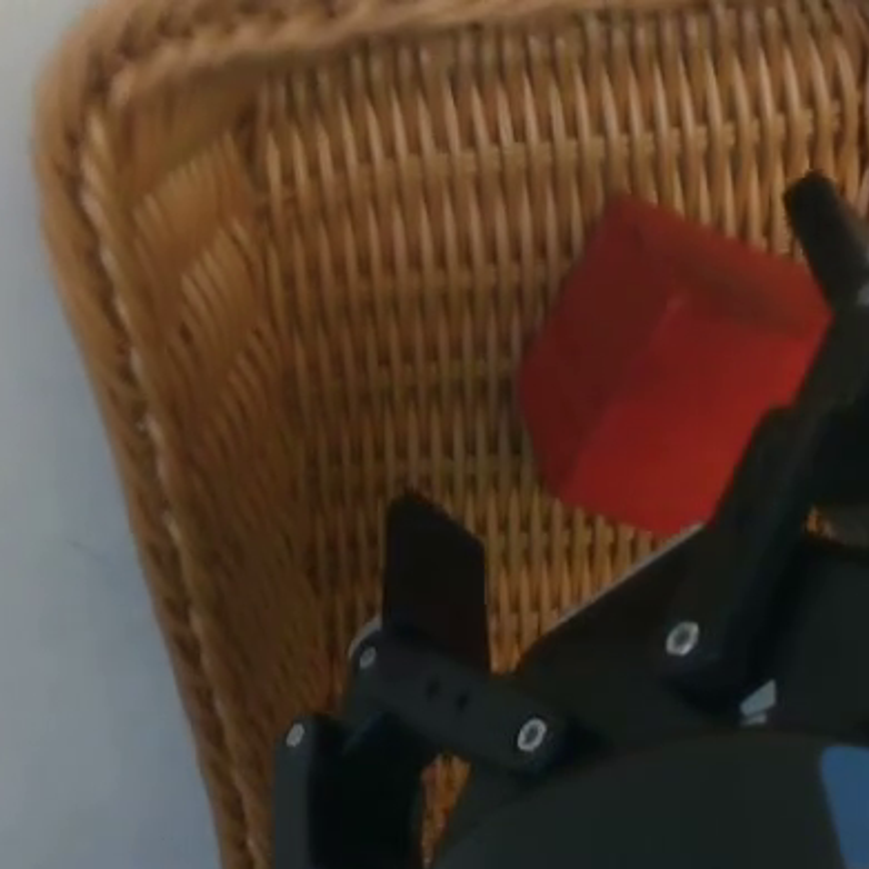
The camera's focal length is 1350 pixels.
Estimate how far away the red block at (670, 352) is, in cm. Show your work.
Physical size ≈ 6.4 cm
Endpoints: (586, 511), (732, 238)
Size in pixels = √((732 − 586)² + (511 − 238)²) = 310 px
Distance = focal length × physical size / size in pixels = 1350 × 6.4 / 310 = 27.9 cm
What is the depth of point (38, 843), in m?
0.417
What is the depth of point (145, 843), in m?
0.420
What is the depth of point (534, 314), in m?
0.302
